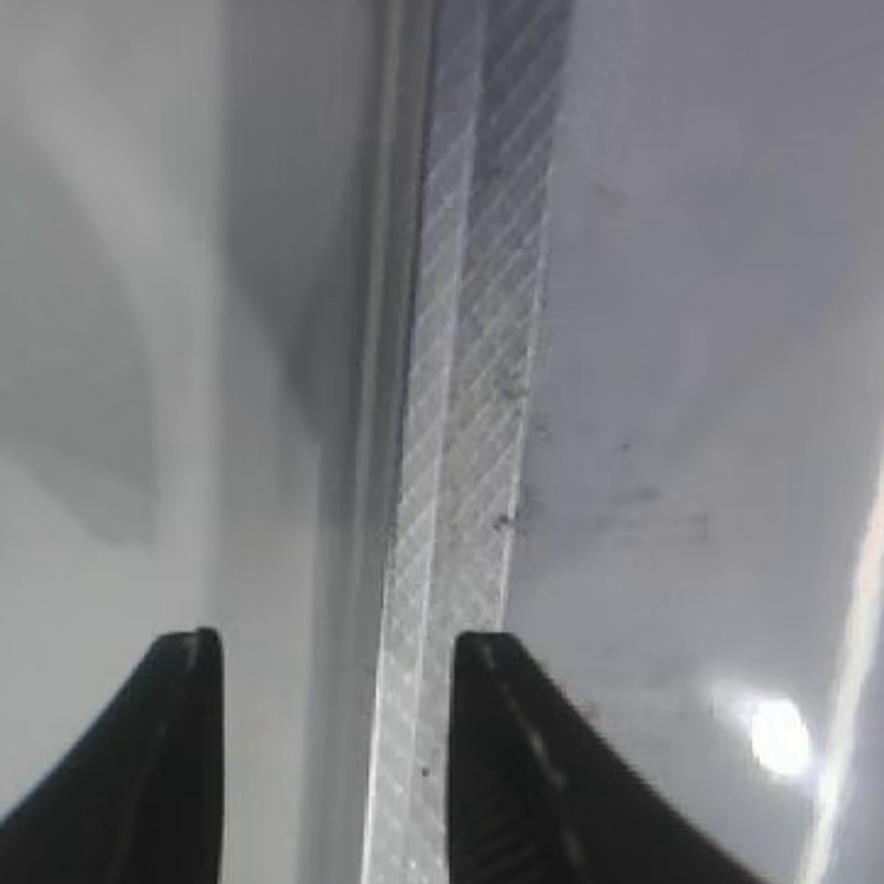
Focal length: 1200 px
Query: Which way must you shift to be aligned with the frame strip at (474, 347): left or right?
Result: right
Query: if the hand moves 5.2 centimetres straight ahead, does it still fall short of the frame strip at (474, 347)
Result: no
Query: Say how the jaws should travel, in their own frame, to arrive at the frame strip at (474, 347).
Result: 1.4 centimetres right; 3.5 centimetres up; 2.4 centimetres forward
